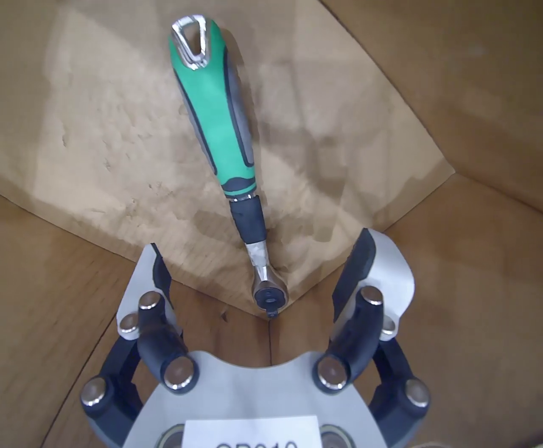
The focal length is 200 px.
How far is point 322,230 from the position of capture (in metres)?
0.17

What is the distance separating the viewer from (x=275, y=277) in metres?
0.17

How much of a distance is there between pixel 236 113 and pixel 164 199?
8.5 cm

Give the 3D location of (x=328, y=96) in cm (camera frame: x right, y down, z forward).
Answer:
(3.8, -7.5, 11.2)

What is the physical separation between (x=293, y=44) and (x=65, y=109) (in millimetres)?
135

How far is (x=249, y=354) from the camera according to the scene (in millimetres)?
197

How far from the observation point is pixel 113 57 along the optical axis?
0.10 meters

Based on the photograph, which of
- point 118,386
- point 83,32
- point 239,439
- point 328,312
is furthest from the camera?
point 328,312

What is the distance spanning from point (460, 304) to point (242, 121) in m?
0.16

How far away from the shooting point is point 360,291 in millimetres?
75

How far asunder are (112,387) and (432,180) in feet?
0.70

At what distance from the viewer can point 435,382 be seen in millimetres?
100

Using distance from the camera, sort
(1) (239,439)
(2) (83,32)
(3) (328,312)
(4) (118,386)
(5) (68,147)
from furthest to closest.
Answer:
1. (3) (328,312)
2. (5) (68,147)
3. (2) (83,32)
4. (4) (118,386)
5. (1) (239,439)

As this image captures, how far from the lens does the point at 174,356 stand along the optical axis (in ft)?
0.20

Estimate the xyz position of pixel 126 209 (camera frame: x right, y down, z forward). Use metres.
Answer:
(-0.104, -0.014, 0.153)

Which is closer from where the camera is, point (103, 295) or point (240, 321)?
point (103, 295)

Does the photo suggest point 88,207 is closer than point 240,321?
Yes

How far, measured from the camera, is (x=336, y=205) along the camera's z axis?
155 millimetres

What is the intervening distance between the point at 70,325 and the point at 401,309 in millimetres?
186

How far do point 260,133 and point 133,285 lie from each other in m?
0.11

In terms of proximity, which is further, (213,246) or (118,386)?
(213,246)

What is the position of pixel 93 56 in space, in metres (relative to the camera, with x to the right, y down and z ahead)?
(-0.089, -0.092, 0.097)

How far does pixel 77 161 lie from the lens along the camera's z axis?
5.09 inches
